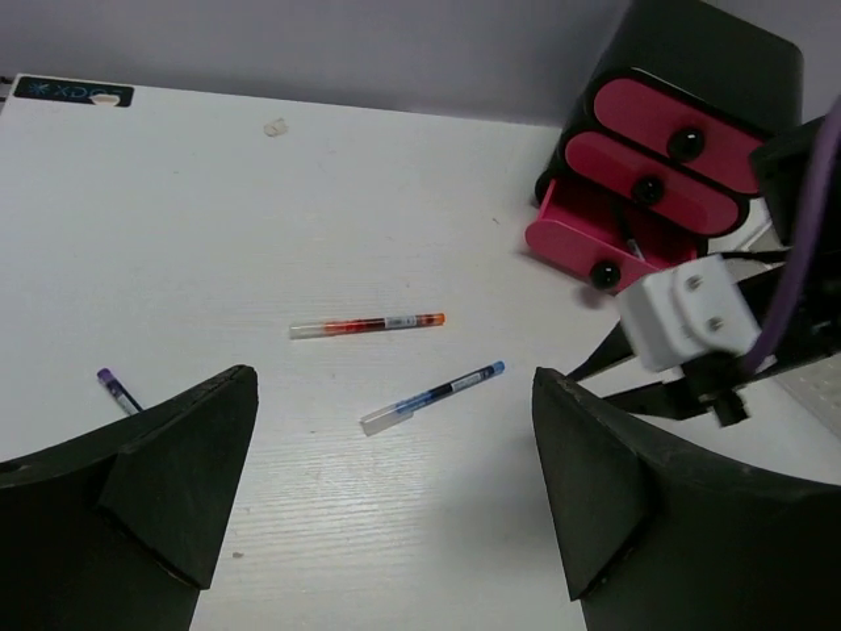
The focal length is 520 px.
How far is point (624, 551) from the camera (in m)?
0.084
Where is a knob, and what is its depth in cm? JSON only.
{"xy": [685, 147], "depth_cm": 44.5}
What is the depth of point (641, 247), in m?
0.576
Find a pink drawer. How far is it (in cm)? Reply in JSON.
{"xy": [644, 115], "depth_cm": 45.6}
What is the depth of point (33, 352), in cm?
39.9
